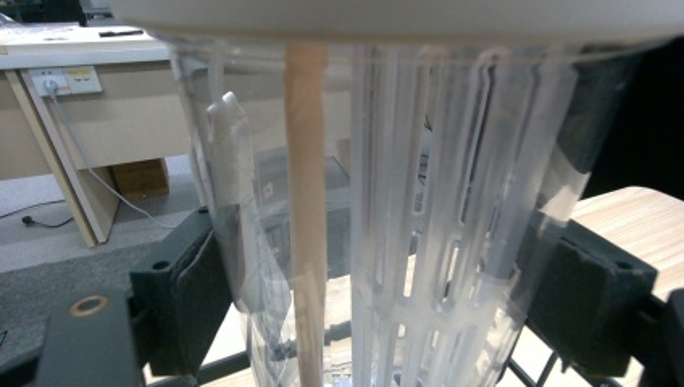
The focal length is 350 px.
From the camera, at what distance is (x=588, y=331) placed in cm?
7.0

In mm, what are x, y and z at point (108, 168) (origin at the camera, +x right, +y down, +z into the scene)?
(-1080, -118, 1610)

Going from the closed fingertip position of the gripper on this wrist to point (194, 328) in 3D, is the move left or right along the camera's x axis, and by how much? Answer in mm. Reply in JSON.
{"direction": "left", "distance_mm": 40}

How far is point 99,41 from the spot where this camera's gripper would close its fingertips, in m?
1.388

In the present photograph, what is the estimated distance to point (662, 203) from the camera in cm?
46.6

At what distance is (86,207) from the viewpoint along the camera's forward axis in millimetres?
1349

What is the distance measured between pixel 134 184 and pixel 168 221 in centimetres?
31.8

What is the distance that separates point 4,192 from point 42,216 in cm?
38.9

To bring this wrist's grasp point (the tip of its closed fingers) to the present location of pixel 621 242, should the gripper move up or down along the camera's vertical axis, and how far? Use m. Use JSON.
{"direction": "down", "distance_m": 0.048}

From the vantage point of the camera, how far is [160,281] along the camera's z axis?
0.064 m

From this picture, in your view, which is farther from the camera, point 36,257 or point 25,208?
point 25,208

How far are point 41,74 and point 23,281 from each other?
73.7cm

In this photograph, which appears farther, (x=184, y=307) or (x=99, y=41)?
(x=99, y=41)

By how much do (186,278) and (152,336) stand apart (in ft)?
0.041

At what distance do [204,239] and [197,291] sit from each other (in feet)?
0.038

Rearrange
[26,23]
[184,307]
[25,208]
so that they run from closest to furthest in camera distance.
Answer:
[184,307] → [26,23] → [25,208]

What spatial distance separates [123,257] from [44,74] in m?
0.690

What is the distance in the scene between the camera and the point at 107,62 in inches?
44.59

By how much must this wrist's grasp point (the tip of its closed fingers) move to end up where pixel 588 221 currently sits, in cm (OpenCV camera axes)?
(29.4, 2.7, 31.5)

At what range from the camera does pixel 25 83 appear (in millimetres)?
1079

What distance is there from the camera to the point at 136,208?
5.471 feet

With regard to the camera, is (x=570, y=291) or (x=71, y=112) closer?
(x=570, y=291)

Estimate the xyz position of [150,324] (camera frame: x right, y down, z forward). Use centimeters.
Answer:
(-3.6, 2.5, 6.6)

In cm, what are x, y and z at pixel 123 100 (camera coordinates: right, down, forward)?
(-76.9, -32.8, 122.3)

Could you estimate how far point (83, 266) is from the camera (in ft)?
4.321

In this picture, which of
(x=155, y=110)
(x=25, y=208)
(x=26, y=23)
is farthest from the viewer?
(x=25, y=208)

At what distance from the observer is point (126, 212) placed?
5.408ft
